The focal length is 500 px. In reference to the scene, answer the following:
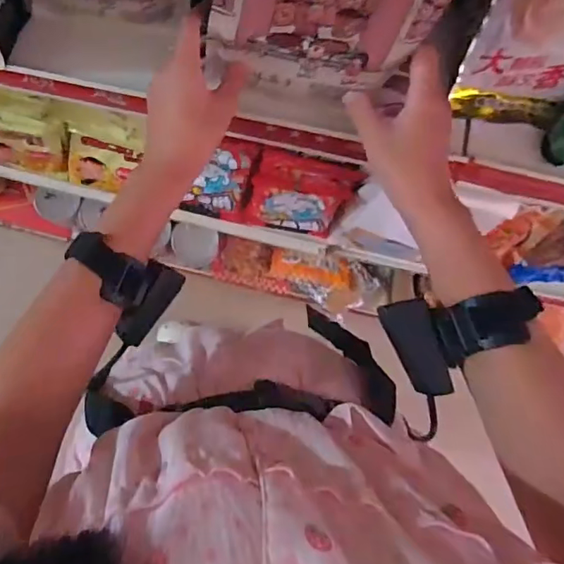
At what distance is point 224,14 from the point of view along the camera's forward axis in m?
0.36

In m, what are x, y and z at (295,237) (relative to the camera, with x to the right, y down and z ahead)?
(0.014, -0.075, 0.813)

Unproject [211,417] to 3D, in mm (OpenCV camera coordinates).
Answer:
(-49, 86, 337)

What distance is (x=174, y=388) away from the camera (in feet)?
1.42

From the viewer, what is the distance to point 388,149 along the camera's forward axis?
0.42 metres

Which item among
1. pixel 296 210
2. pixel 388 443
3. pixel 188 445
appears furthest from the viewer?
pixel 296 210

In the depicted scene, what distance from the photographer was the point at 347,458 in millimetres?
319

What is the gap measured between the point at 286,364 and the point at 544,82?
361 millimetres

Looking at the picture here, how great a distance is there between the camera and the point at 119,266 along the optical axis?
1.147 feet

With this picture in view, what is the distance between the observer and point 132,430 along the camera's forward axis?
30.6 cm

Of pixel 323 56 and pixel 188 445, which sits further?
pixel 323 56

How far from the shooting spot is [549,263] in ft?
2.86

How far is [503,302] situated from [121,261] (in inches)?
10.55

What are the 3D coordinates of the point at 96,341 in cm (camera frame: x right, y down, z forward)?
(-13.1, 4.1, 33.7)

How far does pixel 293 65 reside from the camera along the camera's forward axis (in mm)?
418

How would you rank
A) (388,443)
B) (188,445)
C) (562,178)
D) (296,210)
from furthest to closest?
1. (296,210)
2. (562,178)
3. (388,443)
4. (188,445)

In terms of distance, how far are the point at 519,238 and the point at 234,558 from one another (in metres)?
0.75

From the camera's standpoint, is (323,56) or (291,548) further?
(323,56)

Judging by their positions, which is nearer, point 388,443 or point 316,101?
point 388,443

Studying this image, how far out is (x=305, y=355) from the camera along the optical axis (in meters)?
0.48

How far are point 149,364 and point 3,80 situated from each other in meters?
0.32

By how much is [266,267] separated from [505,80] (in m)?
0.75

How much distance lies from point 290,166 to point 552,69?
30.1 cm
